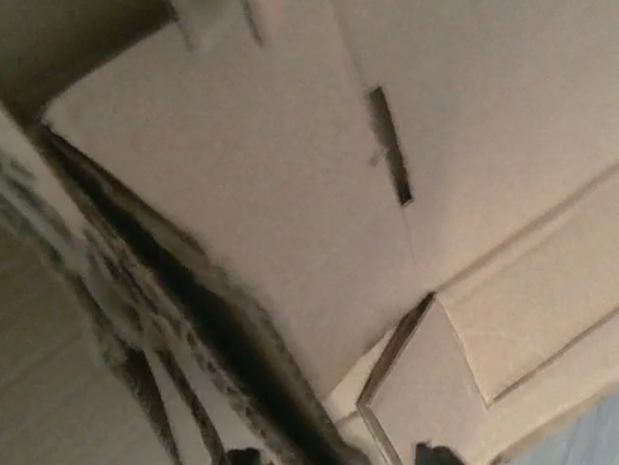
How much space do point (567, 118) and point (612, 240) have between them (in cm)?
4.7

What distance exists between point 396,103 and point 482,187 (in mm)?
37

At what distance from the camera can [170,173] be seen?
10.1cm

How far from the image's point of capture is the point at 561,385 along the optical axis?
0.214 m

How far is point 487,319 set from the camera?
16.1cm

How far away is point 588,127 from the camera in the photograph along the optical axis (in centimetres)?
15.0

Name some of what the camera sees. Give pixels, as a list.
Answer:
- paper box [232, 336]

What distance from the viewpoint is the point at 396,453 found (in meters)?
0.144

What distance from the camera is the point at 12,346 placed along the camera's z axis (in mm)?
112

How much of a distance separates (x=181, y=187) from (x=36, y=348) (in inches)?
1.77

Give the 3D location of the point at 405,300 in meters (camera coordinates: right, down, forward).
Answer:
(0.024, 0.017, 0.148)

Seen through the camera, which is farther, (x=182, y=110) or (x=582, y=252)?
(x=582, y=252)

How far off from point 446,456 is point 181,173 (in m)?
0.062

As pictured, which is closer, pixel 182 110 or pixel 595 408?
pixel 182 110

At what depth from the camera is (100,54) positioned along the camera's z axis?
0.091 metres

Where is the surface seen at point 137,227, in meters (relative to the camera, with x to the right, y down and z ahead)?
(-0.029, -0.001, 0.101)

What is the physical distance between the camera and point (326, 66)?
108 millimetres

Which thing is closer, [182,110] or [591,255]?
[182,110]
